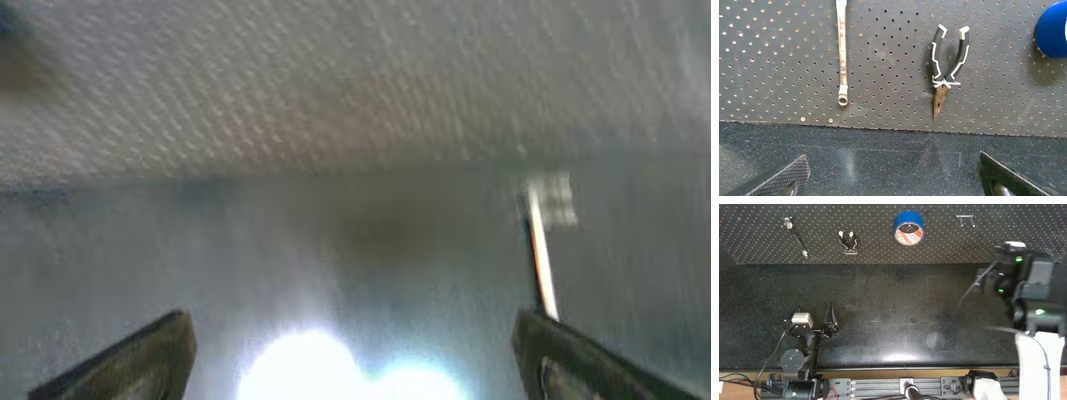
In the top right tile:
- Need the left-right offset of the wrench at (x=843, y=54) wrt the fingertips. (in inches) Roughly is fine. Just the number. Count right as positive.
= -4
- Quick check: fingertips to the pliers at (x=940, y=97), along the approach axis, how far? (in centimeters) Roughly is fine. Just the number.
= 22
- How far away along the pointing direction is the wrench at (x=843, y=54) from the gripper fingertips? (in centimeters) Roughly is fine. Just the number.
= 21
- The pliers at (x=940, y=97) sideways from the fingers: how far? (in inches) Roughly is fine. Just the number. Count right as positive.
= 3
